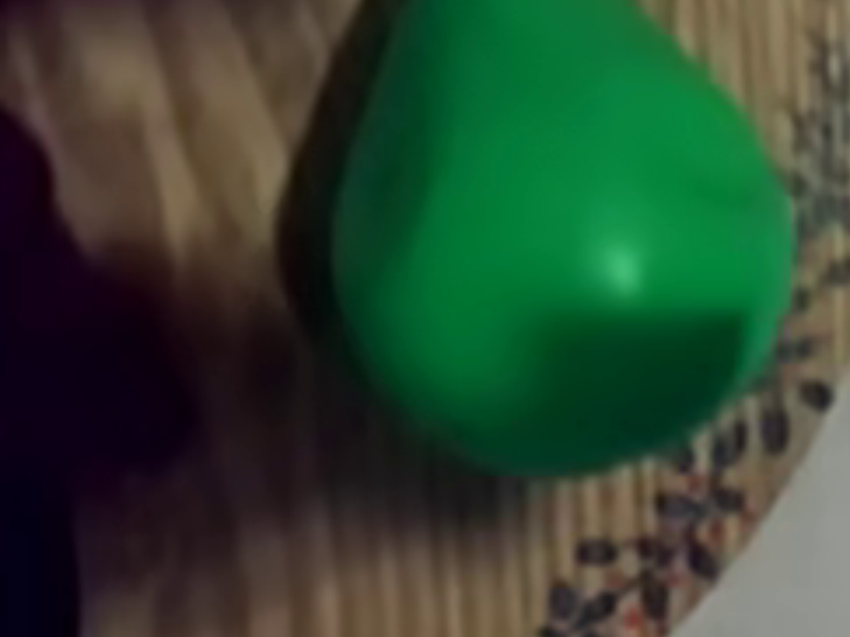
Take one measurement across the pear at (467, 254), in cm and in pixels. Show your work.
Physical size ≈ 6.9 cm
Edges: (355, 373), (673, 38)
Size in pixels = √((673 - 355)² + (373 - 38)²) = 462 px
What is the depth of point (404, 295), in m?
0.189
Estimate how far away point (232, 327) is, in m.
0.228
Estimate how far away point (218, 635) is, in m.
0.231
